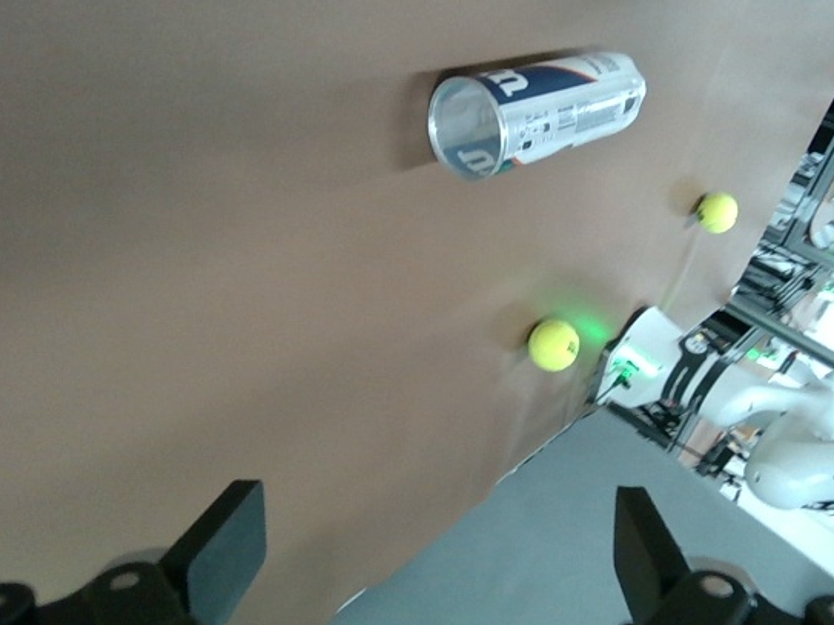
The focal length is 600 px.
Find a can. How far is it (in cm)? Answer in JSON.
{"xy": [501, 119], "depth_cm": 41.6}
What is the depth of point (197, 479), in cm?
46.5
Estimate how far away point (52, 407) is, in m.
0.35
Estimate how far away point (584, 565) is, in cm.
92.5
